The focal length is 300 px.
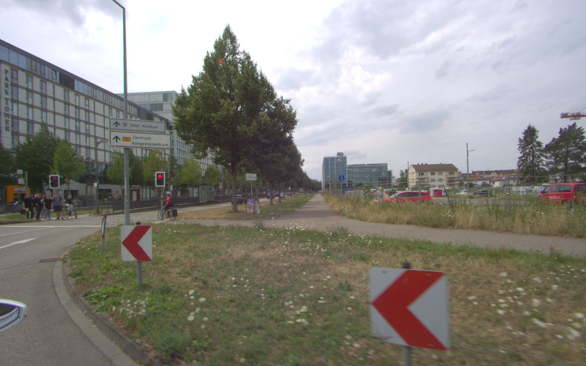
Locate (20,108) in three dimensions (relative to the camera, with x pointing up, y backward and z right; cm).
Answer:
(1356, -5703, -5149)

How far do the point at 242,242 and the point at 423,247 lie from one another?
511 cm

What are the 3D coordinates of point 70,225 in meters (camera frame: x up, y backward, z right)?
(-2.28, -16.57, -12.30)

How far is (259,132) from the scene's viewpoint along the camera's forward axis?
68.7ft

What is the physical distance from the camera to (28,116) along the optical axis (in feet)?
192

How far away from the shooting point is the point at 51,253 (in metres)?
8.61

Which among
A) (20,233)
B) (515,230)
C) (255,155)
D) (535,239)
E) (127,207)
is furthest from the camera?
(127,207)

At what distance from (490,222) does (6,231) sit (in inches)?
818

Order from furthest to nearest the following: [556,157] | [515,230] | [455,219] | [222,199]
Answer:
[556,157] → [222,199] → [455,219] → [515,230]

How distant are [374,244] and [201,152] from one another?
1974cm

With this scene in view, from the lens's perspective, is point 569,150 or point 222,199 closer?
point 222,199

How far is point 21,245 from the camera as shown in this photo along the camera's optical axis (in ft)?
32.5

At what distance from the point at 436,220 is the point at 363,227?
2.99 meters

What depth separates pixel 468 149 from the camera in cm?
5100

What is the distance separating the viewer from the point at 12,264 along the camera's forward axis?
7193mm

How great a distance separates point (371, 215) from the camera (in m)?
15.2

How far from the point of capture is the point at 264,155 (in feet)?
71.6

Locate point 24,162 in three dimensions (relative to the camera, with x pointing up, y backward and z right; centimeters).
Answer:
(310, -4729, -4223)

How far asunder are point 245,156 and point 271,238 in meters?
12.5

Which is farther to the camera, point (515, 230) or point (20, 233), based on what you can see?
point (20, 233)

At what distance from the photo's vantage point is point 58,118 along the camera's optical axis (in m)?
65.2

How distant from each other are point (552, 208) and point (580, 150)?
3465 inches

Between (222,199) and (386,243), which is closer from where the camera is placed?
(386,243)
